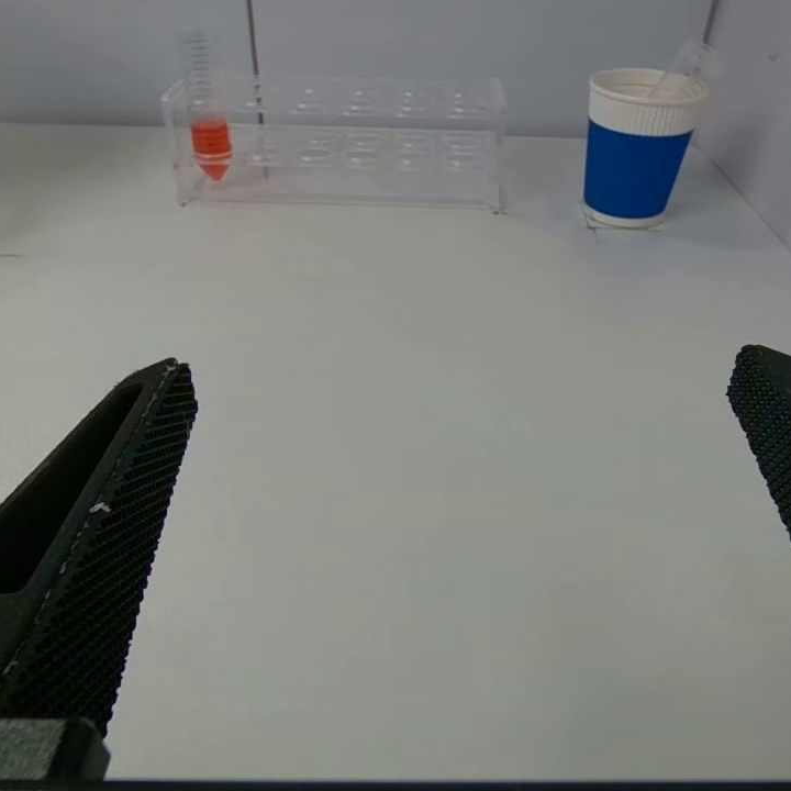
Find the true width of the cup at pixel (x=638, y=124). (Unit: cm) 6.3
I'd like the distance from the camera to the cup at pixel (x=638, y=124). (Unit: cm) 45.4
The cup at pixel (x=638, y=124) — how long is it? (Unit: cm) 10.9
